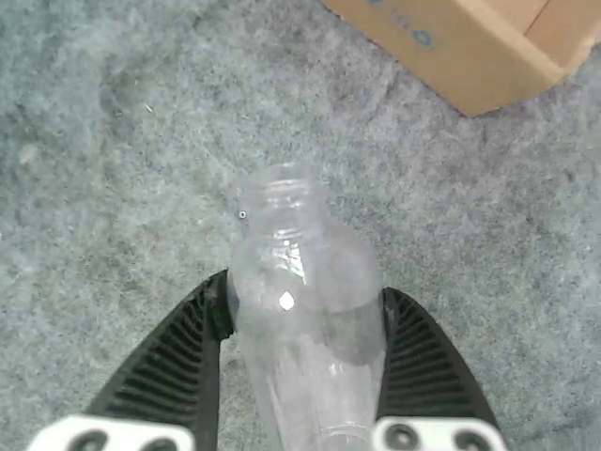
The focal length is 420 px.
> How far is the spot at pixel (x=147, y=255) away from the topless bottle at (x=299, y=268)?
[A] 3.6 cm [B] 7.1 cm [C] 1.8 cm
[B]
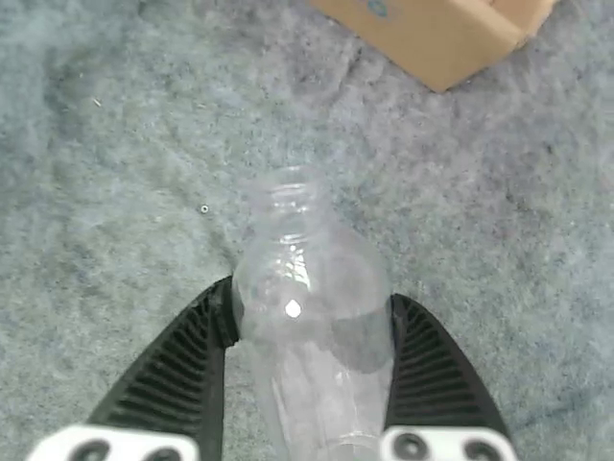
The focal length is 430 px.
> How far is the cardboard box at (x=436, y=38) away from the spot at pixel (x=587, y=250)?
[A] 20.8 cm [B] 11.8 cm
[B]
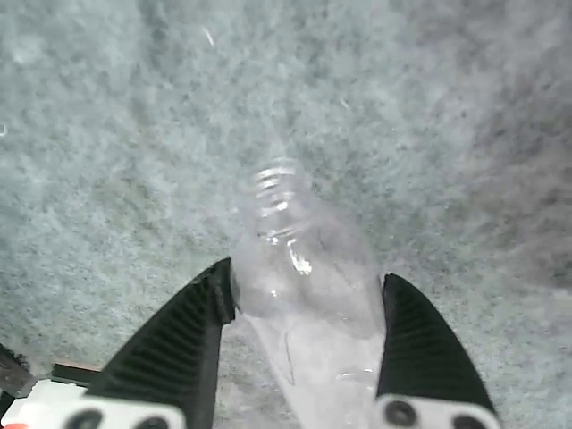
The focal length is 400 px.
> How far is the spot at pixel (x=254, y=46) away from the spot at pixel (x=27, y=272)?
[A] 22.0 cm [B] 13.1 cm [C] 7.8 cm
[B]
